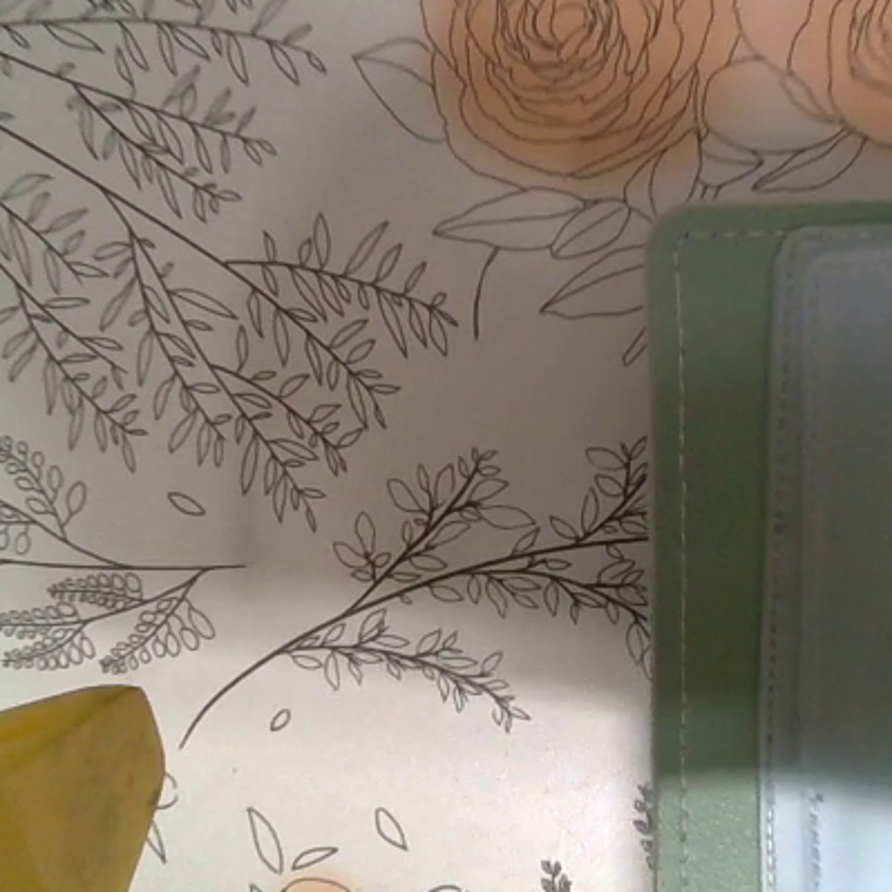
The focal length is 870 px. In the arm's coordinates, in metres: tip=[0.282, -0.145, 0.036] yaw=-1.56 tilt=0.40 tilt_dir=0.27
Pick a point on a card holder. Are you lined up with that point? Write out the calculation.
Card holder: pixel (709, 537)
Spot straight below the gripper: (605, 645)
Error right in the picture ≈ 0.013 m
Error up in the picture ≈ 0.017 m
Picture right, in the arm's axes = (cos(yaw), sin(yaw)) = (cos(-1.56), sin(-1.56)) = (0.011, -1.000)
Picture up, in the arm's axes = (-sin(yaw), cos(yaw)) = (1.000, 0.011)
Move = error right * picture right + error up * picture up = 0.013 * (0.011, -1.000) + 0.017 * (1.000, 0.011) = (0.017, -0.013) m
New position = tip + move = (0.282, -0.145) + (0.017, -0.013) = (0.299, -0.158) m
Length of the move = sqrt(0.017^2 + (-0.013)^2) = 0.021 m
Lined up (within 0.02 m)? 0.021 >= 0.02, so no
